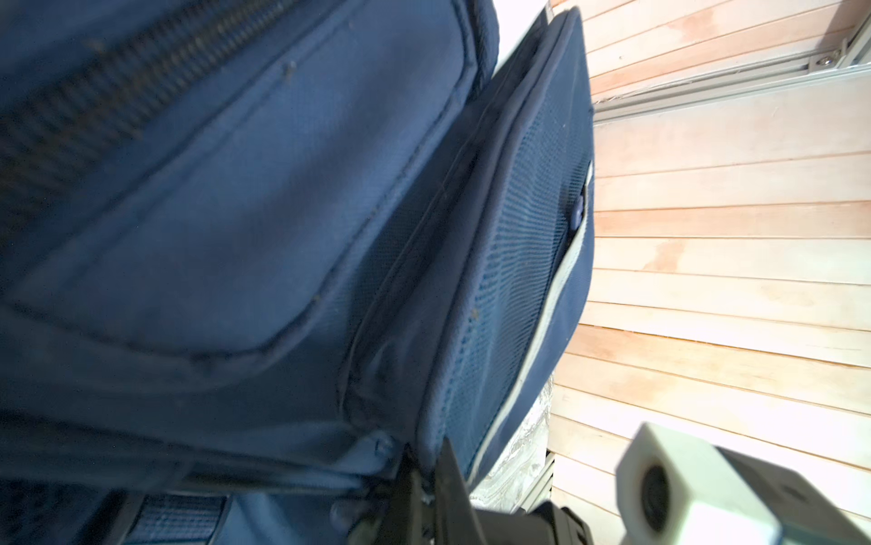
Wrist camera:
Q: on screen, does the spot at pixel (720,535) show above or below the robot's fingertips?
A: The spot at pixel (720,535) appears below the robot's fingertips in the picture.
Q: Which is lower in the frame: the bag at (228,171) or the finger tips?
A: The finger tips are lower in the frame.
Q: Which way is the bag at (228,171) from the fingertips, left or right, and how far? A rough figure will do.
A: From here, 3 centimeters left.
